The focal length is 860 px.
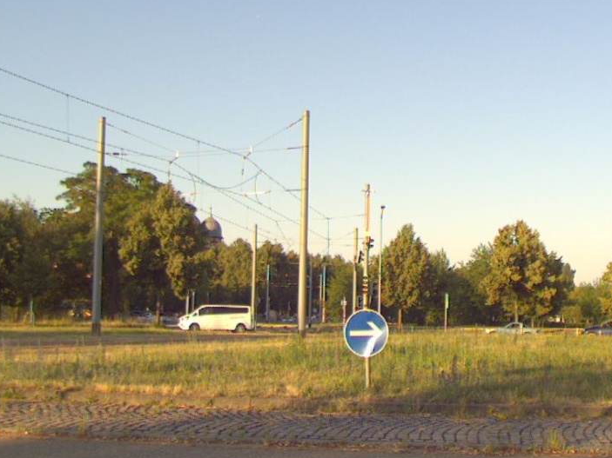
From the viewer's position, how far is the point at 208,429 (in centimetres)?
830

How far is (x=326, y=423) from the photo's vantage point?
856 centimetres

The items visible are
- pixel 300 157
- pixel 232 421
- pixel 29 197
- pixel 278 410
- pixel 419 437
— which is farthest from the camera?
pixel 29 197

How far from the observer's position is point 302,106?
3382 cm

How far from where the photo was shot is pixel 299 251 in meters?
33.2

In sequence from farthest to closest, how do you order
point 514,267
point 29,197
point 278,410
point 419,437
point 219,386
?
point 29,197
point 514,267
point 219,386
point 278,410
point 419,437

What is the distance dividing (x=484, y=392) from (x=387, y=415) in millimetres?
1809

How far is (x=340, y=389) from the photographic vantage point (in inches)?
426

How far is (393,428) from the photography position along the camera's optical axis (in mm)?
8412

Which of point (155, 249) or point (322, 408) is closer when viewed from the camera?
point (322, 408)

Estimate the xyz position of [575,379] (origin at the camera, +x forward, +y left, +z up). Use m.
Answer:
(11.44, -3.68, -1.98)

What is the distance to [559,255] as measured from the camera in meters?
77.2

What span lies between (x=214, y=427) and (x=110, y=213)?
67787 mm

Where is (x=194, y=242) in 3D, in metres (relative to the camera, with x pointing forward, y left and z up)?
(70.55, 9.00, -1.12)

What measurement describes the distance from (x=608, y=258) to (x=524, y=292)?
39.3 feet

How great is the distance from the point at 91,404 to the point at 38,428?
1.22 m

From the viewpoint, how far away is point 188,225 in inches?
2757

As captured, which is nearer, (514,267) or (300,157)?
(300,157)

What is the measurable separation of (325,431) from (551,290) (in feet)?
219

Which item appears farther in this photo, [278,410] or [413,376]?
[413,376]

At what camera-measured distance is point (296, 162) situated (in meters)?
33.5

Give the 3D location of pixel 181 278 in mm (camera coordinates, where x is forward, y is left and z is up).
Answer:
(70131, 10024, -3884)

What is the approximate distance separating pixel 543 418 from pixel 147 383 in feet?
16.0
